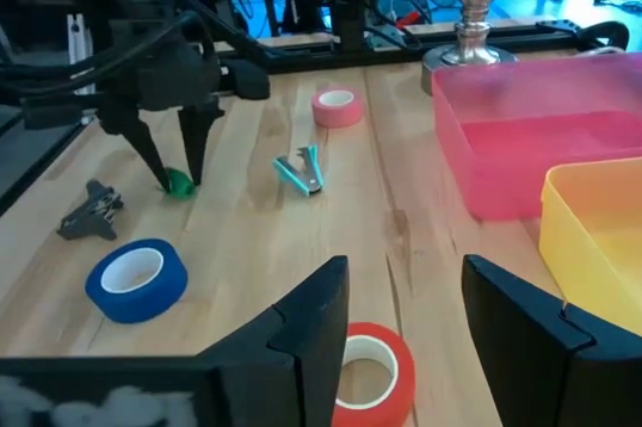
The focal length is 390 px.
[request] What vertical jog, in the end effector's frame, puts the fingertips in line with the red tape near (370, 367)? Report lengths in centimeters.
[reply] You'd move 12.0 cm down.
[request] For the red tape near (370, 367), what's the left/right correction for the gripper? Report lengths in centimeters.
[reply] Just about 1.5 cm left.
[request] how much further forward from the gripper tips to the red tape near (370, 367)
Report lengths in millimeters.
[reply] Estimated 96 mm.
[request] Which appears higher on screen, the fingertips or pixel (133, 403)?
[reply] In the shot, the fingertips appear higher than pixel (133, 403).
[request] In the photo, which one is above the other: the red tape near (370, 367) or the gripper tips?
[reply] The gripper tips appear above the red tape near (370, 367) in the photo.
